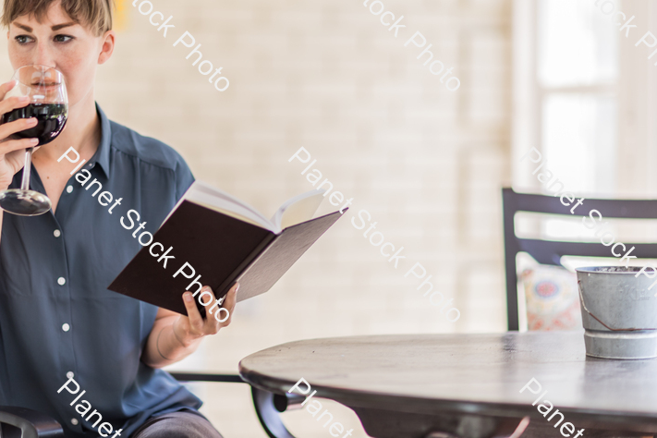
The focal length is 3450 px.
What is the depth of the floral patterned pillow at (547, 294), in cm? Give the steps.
Opposite edges: (550, 265), (550, 330)
Physical span ≈ 10.1 cm
Span in the image = 330 − 265 = 65 px
Distance from the camera = focal length × physical span / span in the image = 3450 × 10.1 / 65 = 536.1 cm
